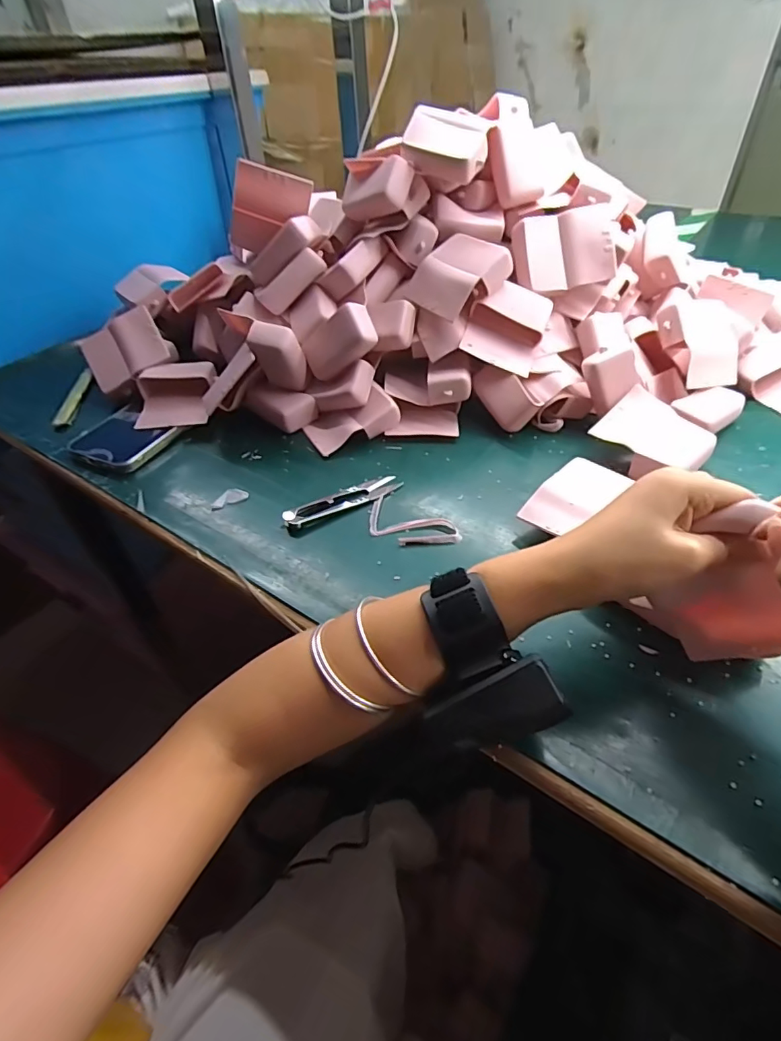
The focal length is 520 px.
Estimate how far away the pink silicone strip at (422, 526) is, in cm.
41.3
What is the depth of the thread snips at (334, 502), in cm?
43.6
